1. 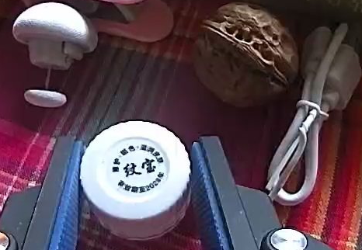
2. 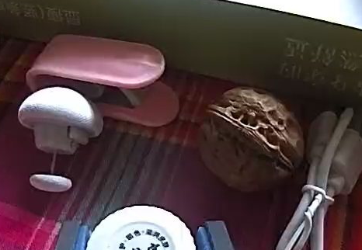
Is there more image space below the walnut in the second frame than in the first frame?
no

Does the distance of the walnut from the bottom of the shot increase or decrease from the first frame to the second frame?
decrease

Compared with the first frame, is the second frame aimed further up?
yes

